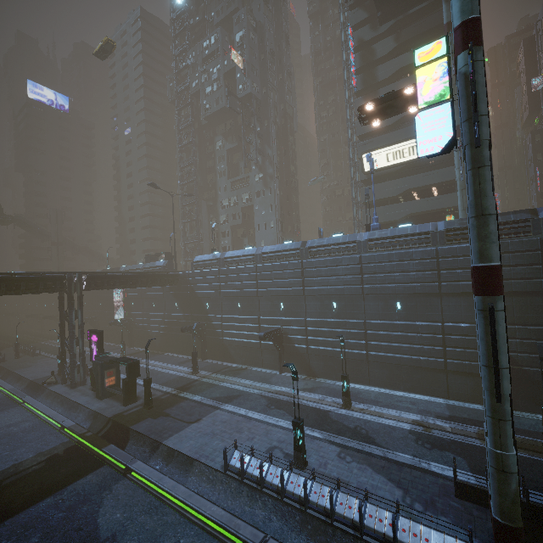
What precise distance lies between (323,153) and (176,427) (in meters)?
66.9

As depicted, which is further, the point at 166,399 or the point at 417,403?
the point at 166,399

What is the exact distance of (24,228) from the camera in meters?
64.8

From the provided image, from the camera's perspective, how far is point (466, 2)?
9.95 m

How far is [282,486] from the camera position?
12.5 metres

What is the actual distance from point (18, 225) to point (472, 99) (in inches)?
3393

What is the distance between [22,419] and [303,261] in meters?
29.6

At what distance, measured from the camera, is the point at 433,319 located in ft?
71.6

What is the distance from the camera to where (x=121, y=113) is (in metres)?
74.9

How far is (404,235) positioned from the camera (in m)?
23.2

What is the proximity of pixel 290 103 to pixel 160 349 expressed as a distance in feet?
171

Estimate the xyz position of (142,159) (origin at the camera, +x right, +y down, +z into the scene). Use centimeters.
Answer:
(-3309, -2853, 6944)

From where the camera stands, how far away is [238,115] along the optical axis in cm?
5150

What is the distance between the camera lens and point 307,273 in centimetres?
2780

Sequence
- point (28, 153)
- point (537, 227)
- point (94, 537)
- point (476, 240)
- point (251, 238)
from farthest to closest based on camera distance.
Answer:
point (28, 153) > point (251, 238) > point (537, 227) > point (94, 537) > point (476, 240)

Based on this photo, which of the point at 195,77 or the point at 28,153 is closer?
the point at 195,77

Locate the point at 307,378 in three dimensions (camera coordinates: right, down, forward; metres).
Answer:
(3.62, 10.78, 27.27)

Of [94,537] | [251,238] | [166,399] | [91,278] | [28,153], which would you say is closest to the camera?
[94,537]

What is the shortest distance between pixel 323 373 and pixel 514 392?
14443 mm

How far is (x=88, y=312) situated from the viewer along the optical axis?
2191 inches

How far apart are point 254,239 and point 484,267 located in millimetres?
46219

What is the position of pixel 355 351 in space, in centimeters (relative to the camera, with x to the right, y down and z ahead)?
(774, 743, 2516)

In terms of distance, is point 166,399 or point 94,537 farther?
point 166,399
